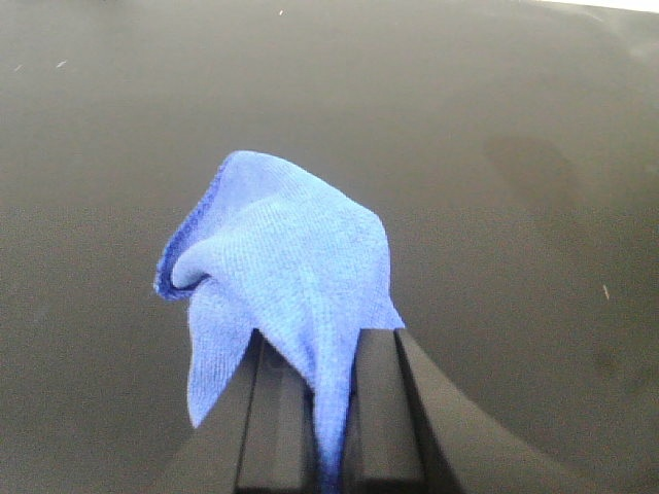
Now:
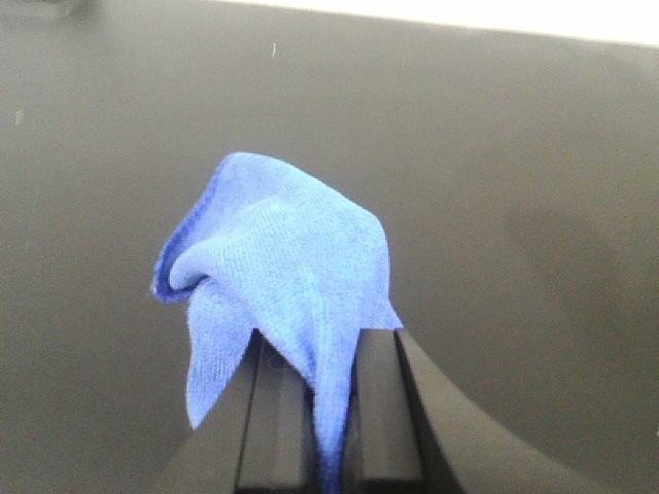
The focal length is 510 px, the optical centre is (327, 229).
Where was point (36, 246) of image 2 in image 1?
[86, 163]
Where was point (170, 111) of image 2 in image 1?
[190, 62]
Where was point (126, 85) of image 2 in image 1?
[150, 42]
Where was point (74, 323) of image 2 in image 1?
[125, 218]
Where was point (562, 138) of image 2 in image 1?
[536, 82]
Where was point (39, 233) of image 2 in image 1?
[88, 154]
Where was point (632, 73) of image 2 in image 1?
[601, 30]
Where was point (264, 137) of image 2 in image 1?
[273, 82]
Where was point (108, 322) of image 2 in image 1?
[152, 217]
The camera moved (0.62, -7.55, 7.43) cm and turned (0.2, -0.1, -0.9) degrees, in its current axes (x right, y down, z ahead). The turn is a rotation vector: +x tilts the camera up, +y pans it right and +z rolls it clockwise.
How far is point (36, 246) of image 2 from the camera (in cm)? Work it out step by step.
In image 1: (86, 163)
Lens distortion: small
Corrected for the turn = (86, 163) rotated by (-0.2, 0.1, 0.9) degrees = (88, 161)
Disparity in y = 161 - 246 = -85 px
Pixels from centre = 161 - 229 = -68 px
Depth = (focal length * move down - pixels from centre * move ahead) / disparity = (510 * (-7.55) - (-68) * 7.43) / (-85) = (-3850.5 - (-505.24)) / (-85) = -3345.26 / (-85) = 39.4 cm
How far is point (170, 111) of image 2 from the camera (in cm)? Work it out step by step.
In image 1: (190, 62)
Lens distortion: small
Corrected for the turn = (190, 62) rotated by (-0.2, 0.1, 0.9) degrees = (194, 62)
Disparity in y = 62 - 111 = -49 px
Pixels from centre = 62 - 229 = -167 px
Depth = (focal length * move down - pixels from centre * move ahead) / disparity = (510 * (-7.55) - (-167) * 7.43) / (-49) = (-3850.5 - (-1240.81)) / (-49) = -2609.69 / (-49) = 53.3 cm
